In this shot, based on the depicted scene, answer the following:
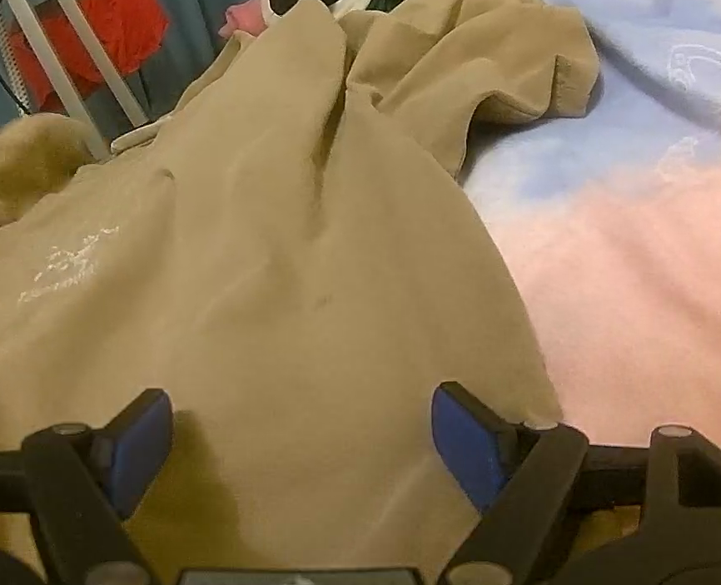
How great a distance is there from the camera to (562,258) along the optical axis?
174 mm

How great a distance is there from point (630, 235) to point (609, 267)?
0.58 inches

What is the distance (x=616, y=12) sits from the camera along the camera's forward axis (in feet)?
0.93

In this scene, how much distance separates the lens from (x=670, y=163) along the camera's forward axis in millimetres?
186

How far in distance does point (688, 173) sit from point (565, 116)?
69 mm

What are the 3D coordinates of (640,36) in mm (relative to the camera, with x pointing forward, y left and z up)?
(249, -134, 116)

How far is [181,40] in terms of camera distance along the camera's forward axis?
1.31 metres

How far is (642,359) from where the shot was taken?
0.447ft

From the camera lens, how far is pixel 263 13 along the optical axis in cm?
108.7

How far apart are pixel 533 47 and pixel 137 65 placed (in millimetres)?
953

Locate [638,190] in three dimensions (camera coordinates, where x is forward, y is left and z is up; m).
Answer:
(0.183, -0.090, 0.031)

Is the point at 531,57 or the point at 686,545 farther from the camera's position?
the point at 531,57

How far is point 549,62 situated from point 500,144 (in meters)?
0.05

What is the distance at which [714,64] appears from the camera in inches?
8.25

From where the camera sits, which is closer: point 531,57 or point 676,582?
point 676,582

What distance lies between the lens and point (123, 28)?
973 millimetres

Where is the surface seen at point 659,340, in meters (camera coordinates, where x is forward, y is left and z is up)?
(0.138, -0.073, -0.012)

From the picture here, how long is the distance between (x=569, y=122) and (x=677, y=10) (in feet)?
0.38

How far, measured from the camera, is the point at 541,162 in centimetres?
21.6

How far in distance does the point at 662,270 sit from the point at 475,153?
10.4 cm
